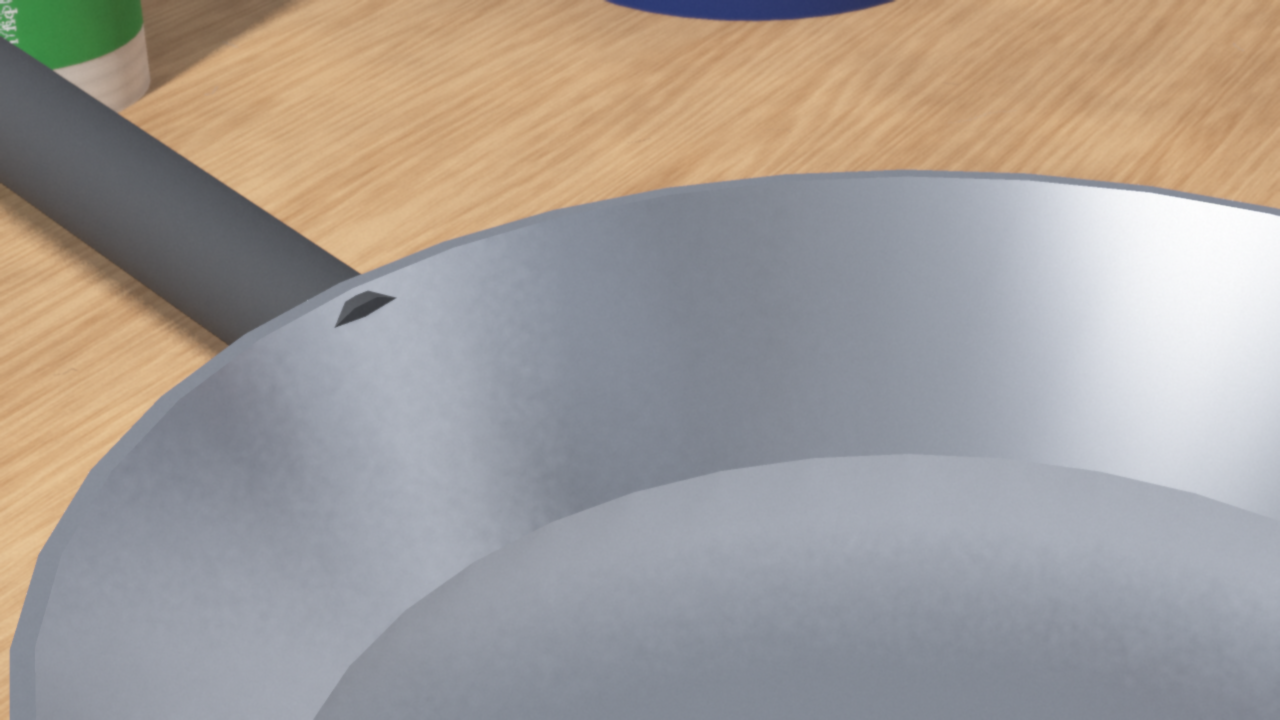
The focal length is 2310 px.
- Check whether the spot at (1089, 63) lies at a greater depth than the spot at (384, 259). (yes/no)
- yes
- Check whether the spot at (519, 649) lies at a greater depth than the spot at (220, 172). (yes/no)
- no
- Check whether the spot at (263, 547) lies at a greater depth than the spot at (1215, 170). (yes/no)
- no
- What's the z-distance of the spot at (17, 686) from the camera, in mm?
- That's 273 mm.
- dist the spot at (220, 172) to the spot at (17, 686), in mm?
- roughly 254 mm
